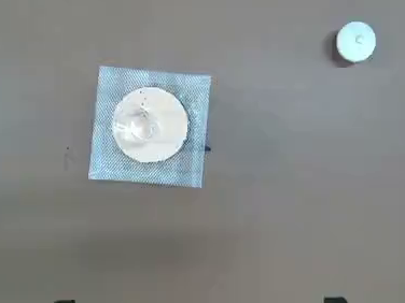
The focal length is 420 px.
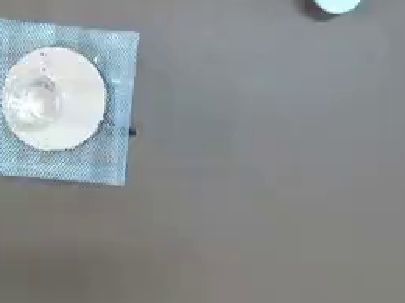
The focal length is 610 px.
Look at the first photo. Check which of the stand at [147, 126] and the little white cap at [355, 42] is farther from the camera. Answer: the little white cap
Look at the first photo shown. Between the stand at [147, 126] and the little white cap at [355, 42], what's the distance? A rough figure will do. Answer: 0.30 m
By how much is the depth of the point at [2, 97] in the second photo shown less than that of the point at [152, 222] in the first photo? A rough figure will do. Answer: 0.14 m
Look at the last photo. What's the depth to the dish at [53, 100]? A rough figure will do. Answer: 0.47 m
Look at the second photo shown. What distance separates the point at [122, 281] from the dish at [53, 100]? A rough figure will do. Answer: 0.23 m
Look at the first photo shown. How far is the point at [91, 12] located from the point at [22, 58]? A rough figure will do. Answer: 0.12 m
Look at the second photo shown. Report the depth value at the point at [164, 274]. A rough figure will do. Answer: 0.62 m
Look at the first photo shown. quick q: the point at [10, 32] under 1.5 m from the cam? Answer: yes
